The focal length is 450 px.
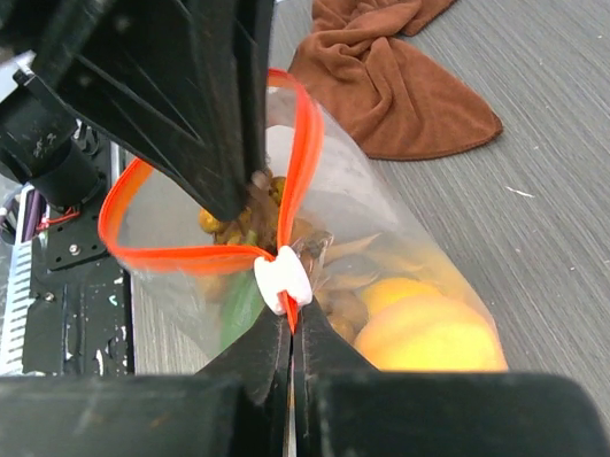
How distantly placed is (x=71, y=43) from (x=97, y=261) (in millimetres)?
365

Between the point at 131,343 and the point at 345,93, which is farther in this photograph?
the point at 345,93

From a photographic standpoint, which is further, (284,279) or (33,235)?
(33,235)

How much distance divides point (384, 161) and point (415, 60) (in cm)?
13.7

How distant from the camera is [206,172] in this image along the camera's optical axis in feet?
0.548

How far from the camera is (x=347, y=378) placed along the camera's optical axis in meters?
0.035

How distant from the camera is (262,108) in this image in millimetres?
167

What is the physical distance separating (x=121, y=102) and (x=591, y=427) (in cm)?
16.2

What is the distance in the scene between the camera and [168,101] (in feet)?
0.496

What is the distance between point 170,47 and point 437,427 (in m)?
0.135

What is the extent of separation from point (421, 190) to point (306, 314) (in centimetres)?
33.8

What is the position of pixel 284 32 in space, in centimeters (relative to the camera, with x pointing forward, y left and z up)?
(61.1, 2.8, 26.1)

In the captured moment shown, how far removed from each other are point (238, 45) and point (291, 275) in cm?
7.9

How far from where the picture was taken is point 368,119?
0.479 meters

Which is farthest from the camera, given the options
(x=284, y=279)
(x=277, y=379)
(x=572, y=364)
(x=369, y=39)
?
(x=369, y=39)

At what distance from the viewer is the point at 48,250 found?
1.538ft

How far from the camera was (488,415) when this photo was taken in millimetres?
33

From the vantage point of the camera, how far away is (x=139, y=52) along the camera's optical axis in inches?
5.57

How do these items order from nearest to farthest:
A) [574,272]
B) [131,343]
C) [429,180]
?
[574,272] < [131,343] < [429,180]

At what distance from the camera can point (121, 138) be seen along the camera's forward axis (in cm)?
16.1

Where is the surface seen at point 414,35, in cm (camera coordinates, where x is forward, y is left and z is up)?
(55.6, -13.2, 23.5)

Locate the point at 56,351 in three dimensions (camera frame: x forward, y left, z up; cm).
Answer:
(40.6, 22.9, -11.4)
